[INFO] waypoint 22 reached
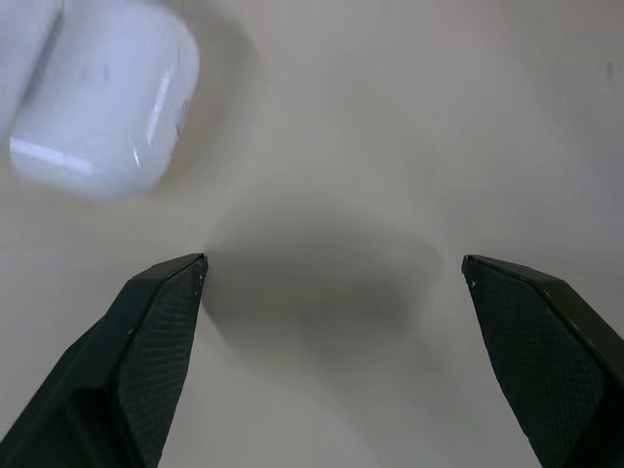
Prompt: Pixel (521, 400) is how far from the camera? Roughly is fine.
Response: About 0.08 metres from the camera.

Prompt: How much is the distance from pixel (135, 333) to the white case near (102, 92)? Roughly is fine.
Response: Around 0.05 metres, point to point.

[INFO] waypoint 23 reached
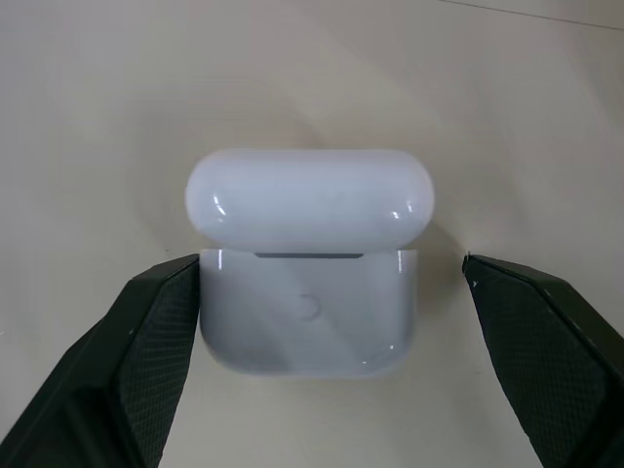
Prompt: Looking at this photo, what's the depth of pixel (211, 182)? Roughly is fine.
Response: Looks like 0.08 metres.

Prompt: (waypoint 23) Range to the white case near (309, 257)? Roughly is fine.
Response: That's 0.08 metres.

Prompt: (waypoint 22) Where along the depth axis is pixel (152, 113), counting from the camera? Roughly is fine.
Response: That's 0.08 metres.

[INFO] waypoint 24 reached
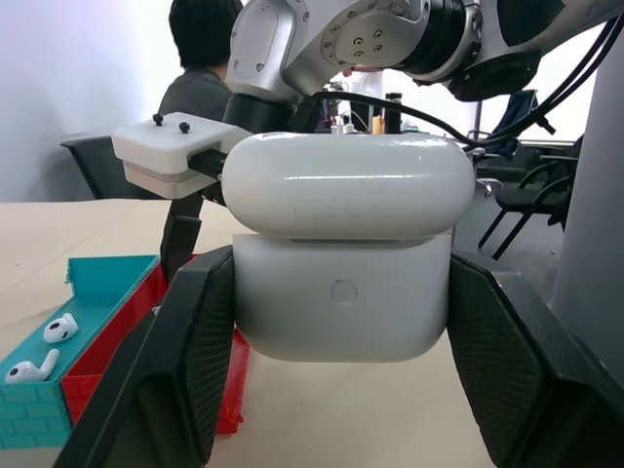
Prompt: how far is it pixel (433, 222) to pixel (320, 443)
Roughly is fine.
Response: The distance is about 0.19 metres.

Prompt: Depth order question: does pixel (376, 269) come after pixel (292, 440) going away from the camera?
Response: No.

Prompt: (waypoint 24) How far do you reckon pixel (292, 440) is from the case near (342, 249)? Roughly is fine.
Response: It comes to 0.18 metres.

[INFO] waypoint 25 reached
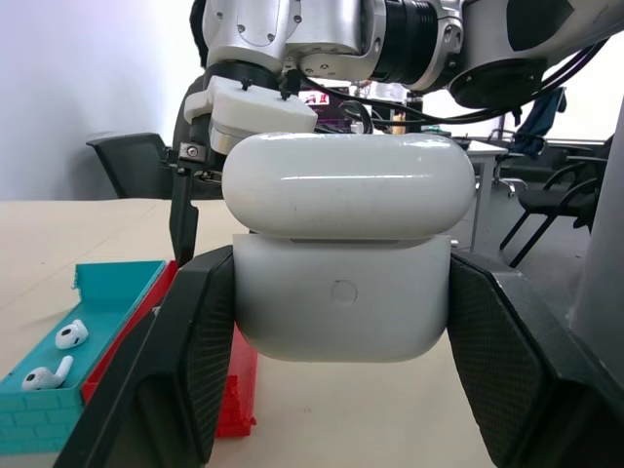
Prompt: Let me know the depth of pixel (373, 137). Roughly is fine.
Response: I'd say 0.08 metres.

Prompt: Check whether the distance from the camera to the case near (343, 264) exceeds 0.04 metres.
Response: Yes.

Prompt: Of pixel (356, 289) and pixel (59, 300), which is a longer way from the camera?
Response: I'd go with pixel (59, 300).

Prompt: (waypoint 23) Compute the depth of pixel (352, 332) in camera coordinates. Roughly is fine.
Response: Maybe 0.08 metres.

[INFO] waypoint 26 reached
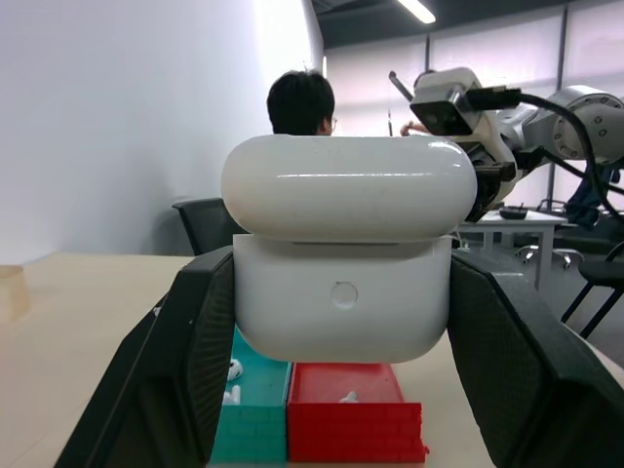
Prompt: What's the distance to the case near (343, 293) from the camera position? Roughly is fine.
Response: Roughly 0.09 metres.

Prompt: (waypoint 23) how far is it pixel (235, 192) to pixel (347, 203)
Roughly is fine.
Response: 0.02 metres or so.

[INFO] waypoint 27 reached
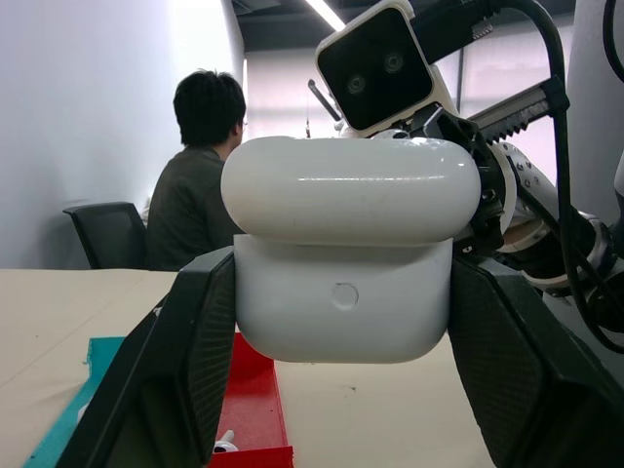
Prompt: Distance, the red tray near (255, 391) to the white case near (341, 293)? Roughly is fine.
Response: Roughly 0.29 metres in a straight line.

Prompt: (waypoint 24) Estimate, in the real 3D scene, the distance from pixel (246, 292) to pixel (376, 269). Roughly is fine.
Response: That's roughly 0.03 metres.

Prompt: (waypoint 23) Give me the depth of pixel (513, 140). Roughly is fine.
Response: 0.10 metres or so.

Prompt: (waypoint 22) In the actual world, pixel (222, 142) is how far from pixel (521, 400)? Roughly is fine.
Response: Somewhere around 0.09 metres.

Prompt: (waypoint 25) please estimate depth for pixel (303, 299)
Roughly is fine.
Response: Depth: 0.09 metres.

